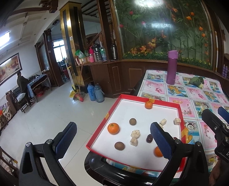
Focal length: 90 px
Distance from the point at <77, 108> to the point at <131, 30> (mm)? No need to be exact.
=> 1821 mm
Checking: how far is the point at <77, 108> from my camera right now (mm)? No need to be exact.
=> 1741 mm
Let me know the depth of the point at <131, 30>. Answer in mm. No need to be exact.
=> 1156 mm
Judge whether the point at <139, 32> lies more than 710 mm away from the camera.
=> Yep
